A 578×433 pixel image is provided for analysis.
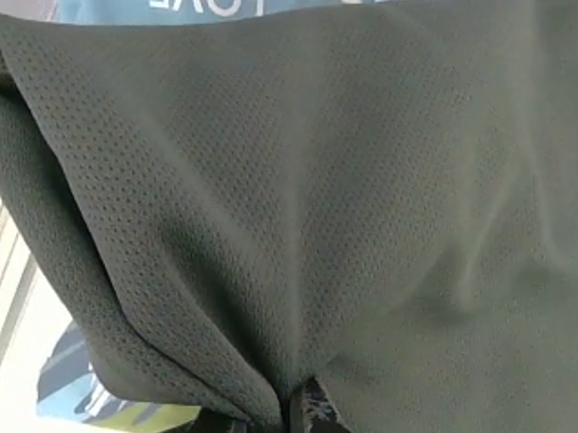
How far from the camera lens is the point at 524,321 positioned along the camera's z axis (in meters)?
0.183

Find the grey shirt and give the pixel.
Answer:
(459, 218)

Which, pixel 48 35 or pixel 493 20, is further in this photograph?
pixel 493 20

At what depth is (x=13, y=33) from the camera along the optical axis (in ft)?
0.369

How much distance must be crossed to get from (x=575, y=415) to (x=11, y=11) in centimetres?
31.4

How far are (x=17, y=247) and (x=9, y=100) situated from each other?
0.894 feet

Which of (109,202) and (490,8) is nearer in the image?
(109,202)

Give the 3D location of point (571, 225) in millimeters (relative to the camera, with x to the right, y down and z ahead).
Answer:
(77, 3, 193)

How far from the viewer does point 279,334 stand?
11.6 cm

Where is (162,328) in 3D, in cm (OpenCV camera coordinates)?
(-2.0, 1.7, 10.7)

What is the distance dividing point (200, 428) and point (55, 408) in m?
0.174

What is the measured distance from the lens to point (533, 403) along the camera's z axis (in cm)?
18.4

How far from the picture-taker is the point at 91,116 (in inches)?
4.32

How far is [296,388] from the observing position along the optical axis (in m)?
0.120

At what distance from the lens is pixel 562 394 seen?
18.9 cm

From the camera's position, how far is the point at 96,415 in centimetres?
24.5

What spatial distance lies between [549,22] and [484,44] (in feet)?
0.102
